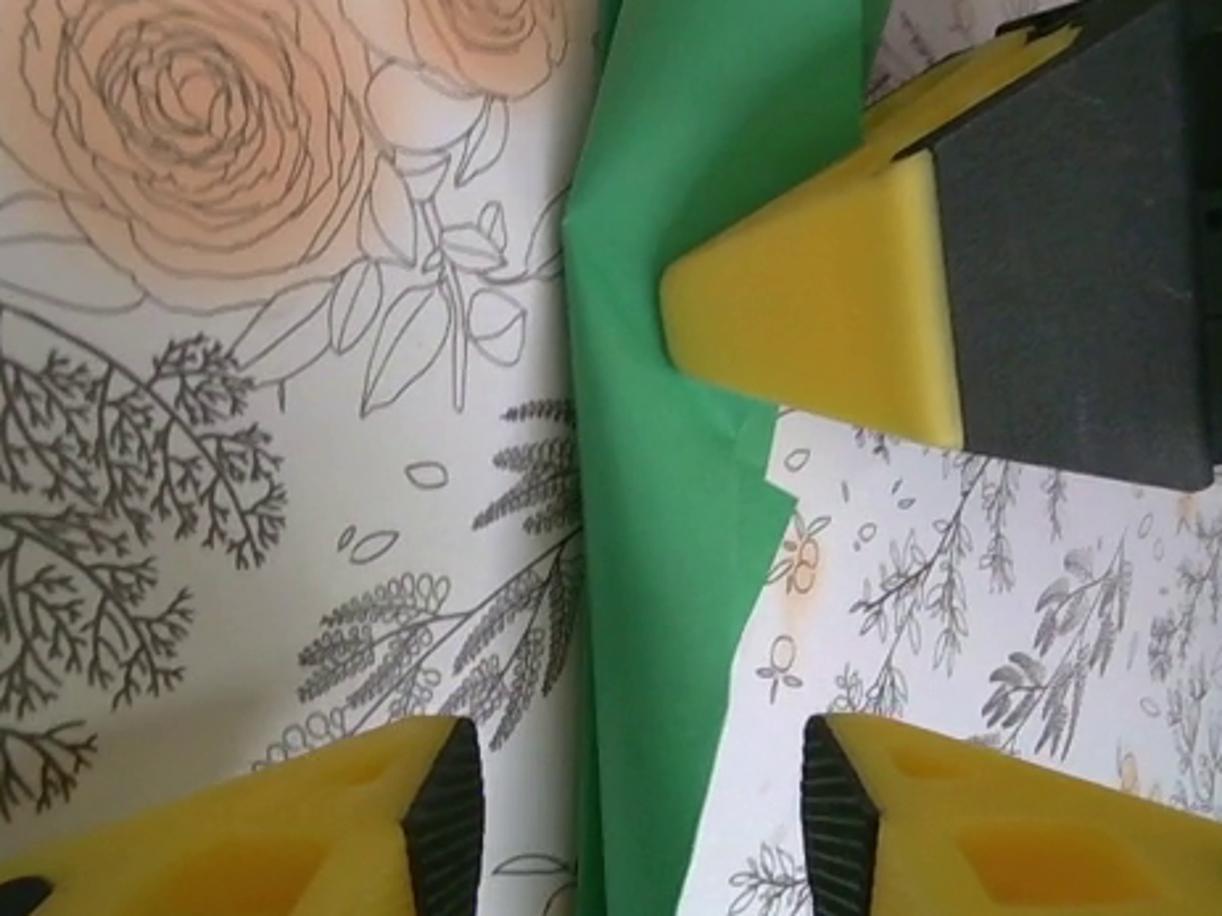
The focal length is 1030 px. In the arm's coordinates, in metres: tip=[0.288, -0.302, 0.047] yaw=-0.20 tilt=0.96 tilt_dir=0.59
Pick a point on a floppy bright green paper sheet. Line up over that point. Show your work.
Floppy bright green paper sheet: at (740, 22)
Where the gripper would land: (442, 721)
Error right in the image ≈ 0.030 m
Error up in the image ≈ 0.088 m
Image right, in the arm's axes = (cos(yaw), sin(yaw)) = (cos(-0.20), sin(-0.20)) = (0.980, -0.199)
Image up, in the arm's axes = (-sin(yaw), cos(yaw)) = (0.199, 0.980)
Move = error right · image right + error up · image up = 0.030 · (0.980, -0.199) + 0.088 · (0.199, 0.980) = (0.047, 0.080) m
Target = tip + move = (0.288, -0.302) + (0.047, 0.080) = (0.335, -0.222) m
Distance to move = √(0.047² + 0.080²) = 0.093 m
Lined up to begin with (within 0.02 m)? 0.093 ≥ 0.02, so no
